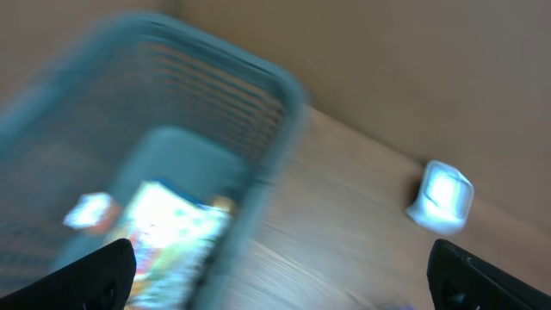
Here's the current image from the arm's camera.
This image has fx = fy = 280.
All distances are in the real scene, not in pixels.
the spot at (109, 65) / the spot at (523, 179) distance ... 87.4cm
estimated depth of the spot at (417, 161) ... 74.0cm
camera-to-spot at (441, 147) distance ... 67.4cm
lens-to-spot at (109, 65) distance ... 40.3cm
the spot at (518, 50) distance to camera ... 44.1cm
